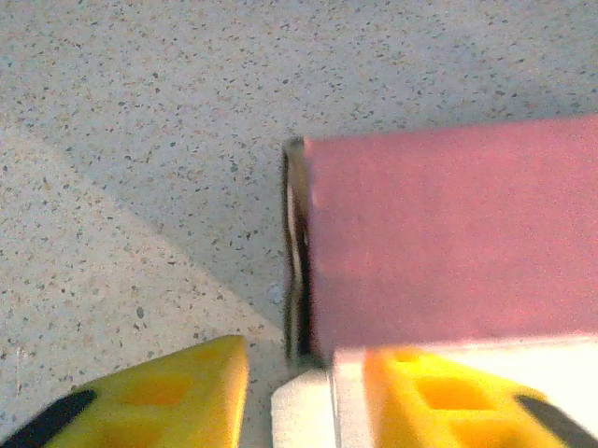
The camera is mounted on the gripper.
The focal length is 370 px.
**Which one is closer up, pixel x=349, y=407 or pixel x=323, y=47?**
I'd say pixel x=349, y=407.

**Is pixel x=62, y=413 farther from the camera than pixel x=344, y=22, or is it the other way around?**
Pixel x=344, y=22 is farther.

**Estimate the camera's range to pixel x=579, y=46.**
It's 21.1 cm away.

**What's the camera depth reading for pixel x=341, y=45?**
I'd estimate 22.1 cm.

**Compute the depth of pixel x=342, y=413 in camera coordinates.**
Its depth is about 15.0 cm.

